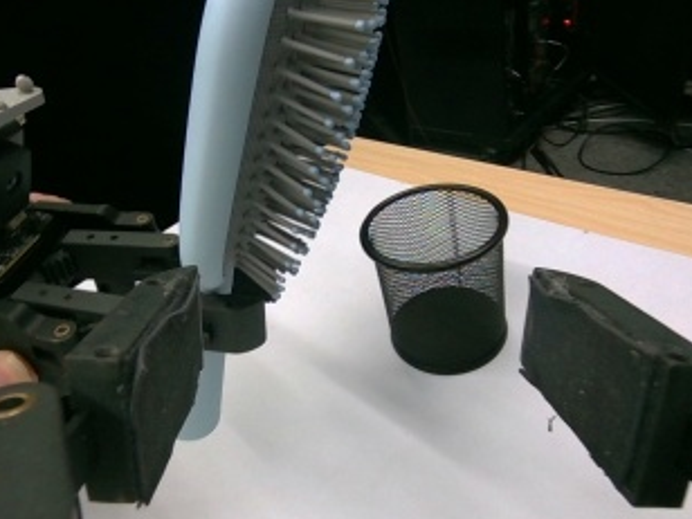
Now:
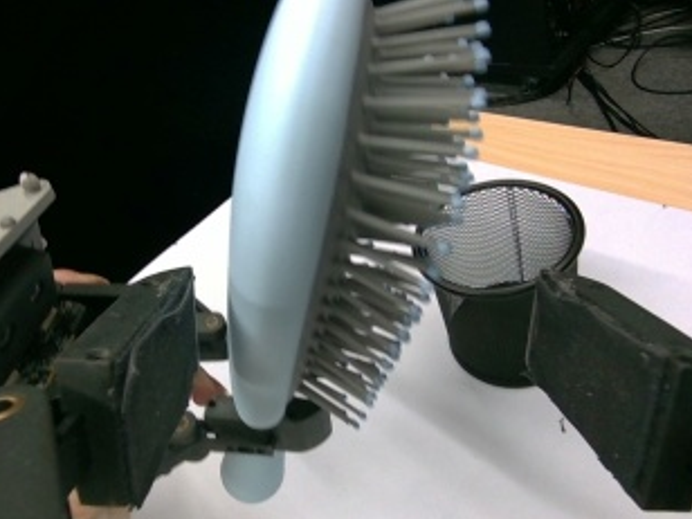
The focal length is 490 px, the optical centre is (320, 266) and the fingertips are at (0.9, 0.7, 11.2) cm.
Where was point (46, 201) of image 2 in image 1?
[35, 101]
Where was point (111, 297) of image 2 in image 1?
[76, 213]
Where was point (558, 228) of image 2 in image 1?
[488, 222]
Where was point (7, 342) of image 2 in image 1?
out of view
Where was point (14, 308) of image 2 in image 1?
out of view
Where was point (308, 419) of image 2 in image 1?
[247, 308]
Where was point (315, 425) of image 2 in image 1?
[253, 319]
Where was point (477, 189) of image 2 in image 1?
[421, 191]
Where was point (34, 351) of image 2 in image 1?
[0, 242]
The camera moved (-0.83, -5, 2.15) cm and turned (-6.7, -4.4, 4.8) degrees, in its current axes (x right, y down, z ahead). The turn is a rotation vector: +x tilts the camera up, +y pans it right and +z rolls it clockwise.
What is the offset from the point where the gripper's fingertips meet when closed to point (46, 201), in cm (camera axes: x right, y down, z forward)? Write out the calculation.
In image 1: (35, 101)
Lens distortion: small
Without the rotation = (35, 101) rotated by (6.7, 4.4, -4.8) degrees = (57, 66)
Shift in y = 66 - 201 = -135 px
Pixels from centre = 66 - 266 = -200 px
Depth = (focal length * move down - pixels from centre * move ahead) / shift = (490 * (-5) - (-200) * 2.15) / (-135) = (-2450 - (-430)) / (-135) = -2020 / (-135) = 15.0 cm
Right of the camera = (x - centre x) * depth / focal length = (46 - 320) * 15.0 / 490 = -8.4 cm
Down from the camera = (y - centre y) * depth / focal length = (201 - 266) * 15.0 / 490 = -2.0 cm
Offset = (right, down, depth) - fingertips = (-8.4, -2.0, 15.0) - (0.9, 0.7, 11.2) = (-9.3, -2.7, 3.8) cm
Between the fingers? no
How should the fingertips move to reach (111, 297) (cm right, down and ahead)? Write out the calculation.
In image 1: (76, 213)
Lens distortion: small
Without the rotation = (76, 213) rotated by (6.7, 4.4, -4.8) degrees = (112, 176)
Shift in y = 176 - 297 = -121 px
Pixels from centre = 176 - 266 = -90 px
Depth = (focal length * move down - pixels from centre * move ahead) / shift = (490 * (-5) - (-90) * 2.15) / (-121) = (-2450 - (-193.5)) / (-121) = -2256.5 / (-121) = 18.6 cm
Right of the camera = (x - centre x) * depth / focal length = (111 - 320) * 18.6 / 490 = -7.9 cm
Down from the camera = (y - centre y) * depth / focal length = (297 - 266) * 18.6 / 490 = 1.2 cm
Offset = (right, down, depth) - fingertips = (-7.9, 1.2, 18.6) - (0.9, 0.7, 11.2) = (-8.8, 0.5, 7.4) cm
Between the fingers? no
